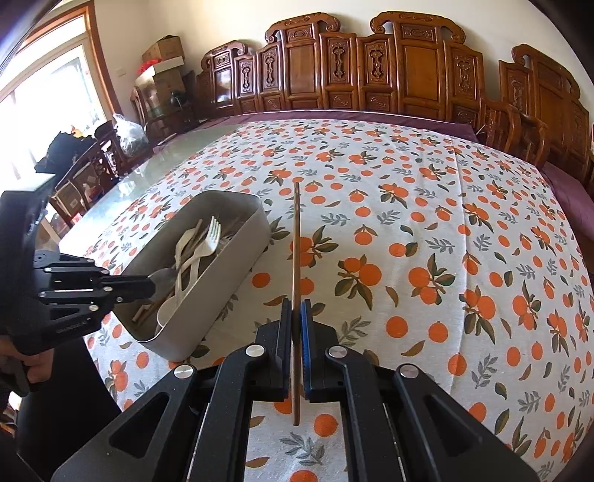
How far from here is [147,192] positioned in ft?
1.66

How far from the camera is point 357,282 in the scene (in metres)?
0.22

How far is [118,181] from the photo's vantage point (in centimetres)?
106.1

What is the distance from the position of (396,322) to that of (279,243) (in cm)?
16.4

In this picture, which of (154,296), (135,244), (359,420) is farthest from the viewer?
(135,244)

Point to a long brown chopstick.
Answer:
(295, 241)

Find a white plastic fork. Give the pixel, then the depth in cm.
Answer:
(210, 237), 25.2 cm

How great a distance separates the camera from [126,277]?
0.16 m

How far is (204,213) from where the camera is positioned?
317mm

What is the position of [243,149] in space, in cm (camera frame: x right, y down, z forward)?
(-13.5, -26.2, 54.5)

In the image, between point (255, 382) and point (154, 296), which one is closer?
point (255, 382)

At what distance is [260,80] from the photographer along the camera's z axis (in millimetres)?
1244

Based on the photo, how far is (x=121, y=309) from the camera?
0.21m

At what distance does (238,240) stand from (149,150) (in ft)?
6.05

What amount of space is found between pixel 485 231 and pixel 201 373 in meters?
0.34

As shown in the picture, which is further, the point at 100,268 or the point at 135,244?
the point at 135,244

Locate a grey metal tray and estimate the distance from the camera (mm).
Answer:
[222,266], 213 mm

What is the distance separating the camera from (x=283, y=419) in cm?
14.5

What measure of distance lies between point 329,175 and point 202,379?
1.184 ft

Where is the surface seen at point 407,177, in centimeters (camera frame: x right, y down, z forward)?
(18.8, -12.3, 33.9)

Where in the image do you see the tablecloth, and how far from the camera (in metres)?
(427, 223), 0.261 metres
